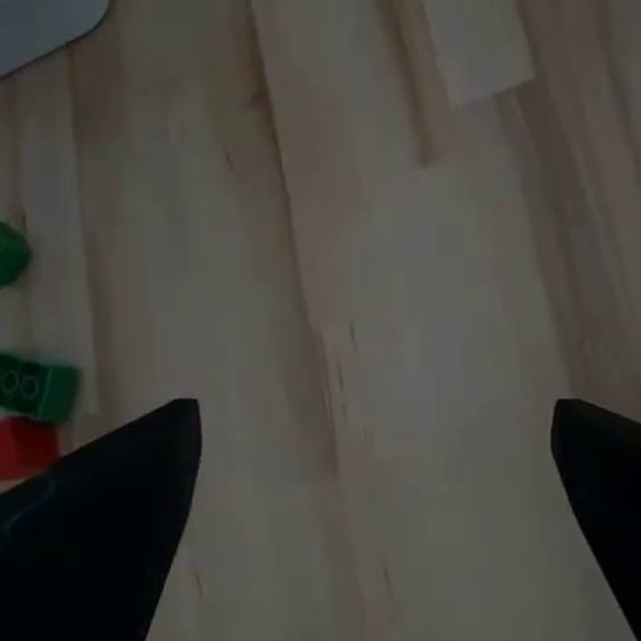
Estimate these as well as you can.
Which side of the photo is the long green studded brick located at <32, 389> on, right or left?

left

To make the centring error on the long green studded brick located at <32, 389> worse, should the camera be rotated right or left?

right

